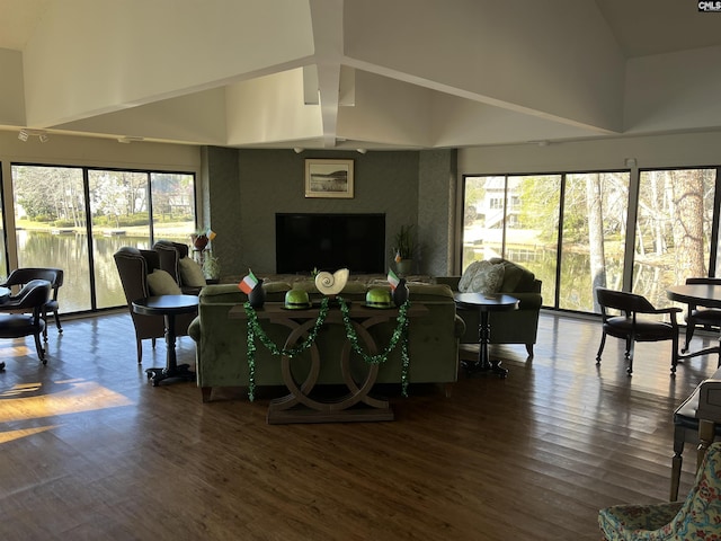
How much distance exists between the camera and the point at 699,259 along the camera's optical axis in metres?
7.24

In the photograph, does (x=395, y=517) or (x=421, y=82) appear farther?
(x=421, y=82)

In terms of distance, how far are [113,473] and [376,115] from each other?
628 centimetres

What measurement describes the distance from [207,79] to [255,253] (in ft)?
18.9

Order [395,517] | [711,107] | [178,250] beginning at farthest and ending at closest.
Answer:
[178,250] > [711,107] > [395,517]

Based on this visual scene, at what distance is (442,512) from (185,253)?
6062 mm

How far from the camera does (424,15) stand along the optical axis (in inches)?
154

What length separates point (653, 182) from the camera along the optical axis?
7.54 metres

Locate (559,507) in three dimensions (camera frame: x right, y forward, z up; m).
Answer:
(1.18, 3.07, -1.40)

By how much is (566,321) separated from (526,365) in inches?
102

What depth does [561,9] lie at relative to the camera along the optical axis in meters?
5.42

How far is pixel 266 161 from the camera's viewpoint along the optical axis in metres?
9.49

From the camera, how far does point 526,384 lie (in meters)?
5.16

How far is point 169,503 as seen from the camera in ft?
10.1

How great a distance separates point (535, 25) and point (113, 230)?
22.9 feet

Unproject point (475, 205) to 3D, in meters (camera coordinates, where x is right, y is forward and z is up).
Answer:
(2.10, 9.45, 1.18)

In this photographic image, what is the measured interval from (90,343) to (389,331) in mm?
4140

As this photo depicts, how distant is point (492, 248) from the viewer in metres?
9.35

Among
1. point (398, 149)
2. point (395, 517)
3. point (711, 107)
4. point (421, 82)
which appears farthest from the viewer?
point (398, 149)

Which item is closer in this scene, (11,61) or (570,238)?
(11,61)

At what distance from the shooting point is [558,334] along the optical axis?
720 centimetres

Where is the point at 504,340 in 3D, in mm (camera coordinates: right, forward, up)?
(1682, 6066, -824)

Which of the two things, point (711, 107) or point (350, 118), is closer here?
point (711, 107)
